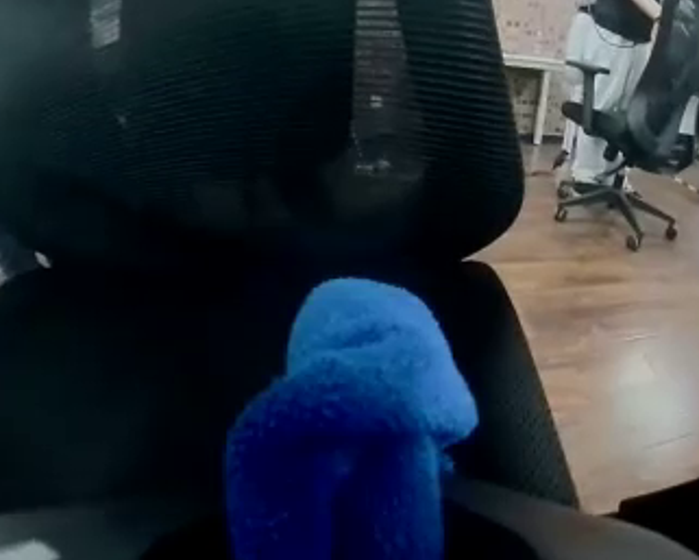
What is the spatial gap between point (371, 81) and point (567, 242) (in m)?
1.429

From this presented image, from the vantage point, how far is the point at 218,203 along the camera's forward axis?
228mm

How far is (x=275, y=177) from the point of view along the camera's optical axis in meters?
0.209

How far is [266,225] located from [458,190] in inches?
5.38

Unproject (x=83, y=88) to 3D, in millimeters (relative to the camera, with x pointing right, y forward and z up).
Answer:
(-171, 164, 126)

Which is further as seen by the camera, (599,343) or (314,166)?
(599,343)

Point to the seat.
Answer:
[90,382]

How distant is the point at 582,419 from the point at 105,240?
3.025 feet

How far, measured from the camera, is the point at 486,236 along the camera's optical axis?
0.718 feet

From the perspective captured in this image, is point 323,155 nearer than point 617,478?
Yes

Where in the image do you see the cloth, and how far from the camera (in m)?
[345,447], 0.060 m

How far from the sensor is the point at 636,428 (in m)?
0.578

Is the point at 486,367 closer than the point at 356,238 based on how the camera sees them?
Yes

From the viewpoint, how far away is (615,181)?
53.71 inches

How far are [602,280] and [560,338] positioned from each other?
0.412m

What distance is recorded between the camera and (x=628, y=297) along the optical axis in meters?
0.954

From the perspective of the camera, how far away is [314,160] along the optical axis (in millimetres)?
196

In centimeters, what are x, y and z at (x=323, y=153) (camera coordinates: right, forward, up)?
(-1.6, 19.2, 7.6)

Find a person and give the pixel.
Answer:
[643, 33]

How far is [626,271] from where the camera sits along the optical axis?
1067 mm
